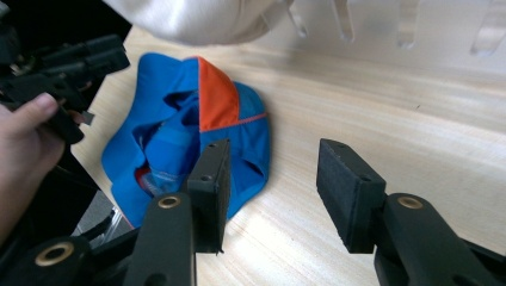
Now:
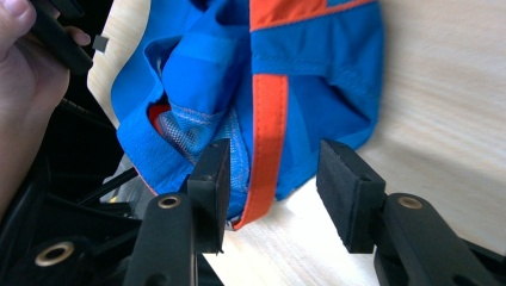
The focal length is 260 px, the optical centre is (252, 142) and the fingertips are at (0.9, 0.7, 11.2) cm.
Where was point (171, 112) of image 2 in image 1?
[151, 174]
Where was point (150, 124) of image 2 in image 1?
[136, 182]
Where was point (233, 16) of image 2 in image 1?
[191, 119]
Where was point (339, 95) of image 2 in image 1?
[248, 164]
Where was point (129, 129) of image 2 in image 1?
[121, 186]
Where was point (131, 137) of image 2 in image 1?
[122, 191]
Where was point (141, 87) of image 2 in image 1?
[127, 156]
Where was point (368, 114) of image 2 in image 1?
[263, 173]
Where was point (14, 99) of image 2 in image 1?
[23, 165]
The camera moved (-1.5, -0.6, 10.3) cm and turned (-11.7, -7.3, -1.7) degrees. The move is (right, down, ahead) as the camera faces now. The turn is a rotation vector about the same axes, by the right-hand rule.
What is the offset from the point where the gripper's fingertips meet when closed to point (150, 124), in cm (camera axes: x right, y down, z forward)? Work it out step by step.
In image 1: (136, 182)
Lens distortion: small
With the camera's turn undone = (136, 182) rotated by (11.7, 7.3, 1.7) degrees = (174, 125)
Disparity in x = 174 - 150 = 24 px
Pixels from centre = 174 - 252 = -78 px
Depth = (focal length * move right - pixels from centre * move ahead) / disparity = (260 * (-1.5) - (-78) * 10.3) / 24 = (-390 - (-803.4)) / 24 = 413.4 / 24 = 17.2 cm
Right of the camera = (x - centre x) * depth / focal length = (150 - 252) * 17.2 / 260 = -6.7 cm
Down from the camera = (y - centre y) * depth / focal length = (124 - 142) * 17.2 / 260 = -1.2 cm
From the fingertips = (right, down, depth) - fingertips = (-6.7, -1.2, 17.2) - (0.9, 0.7, 11.2) = (-7.6, -1.9, 6.0) cm
Would closing now pinch that exact spot? no
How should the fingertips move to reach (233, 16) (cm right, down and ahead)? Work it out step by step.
In image 1: (191, 119)
Lens distortion: small
With the camera's turn undone = (191, 119) rotated by (11.7, 7.3, 1.7) degrees = (225, 63)
Disparity in y = 63 - 16 = 47 px
Pixels from centre = 63 - 142 = -79 px
Depth = (focal length * move down - pixels from centre * move ahead) / disparity = (260 * (-0.6) - (-79) * 10.3) / 47 = (-156 - (-813.7)) / 47 = 657.7 / 47 = 14.0 cm
Right of the camera = (x - centre x) * depth / focal length = (233 - 252) * 14.0 / 260 = -1.0 cm
Down from the camera = (y - centre y) * depth / focal length = (16 - 142) * 14.0 / 260 = -6.8 cm
From the fingertips = (right, down, depth) - fingertips = (-1.0, -6.8, 14.0) - (0.9, 0.7, 11.2) = (-1.9, -7.5, 2.8) cm
Would closing now pinch that exact spot? no
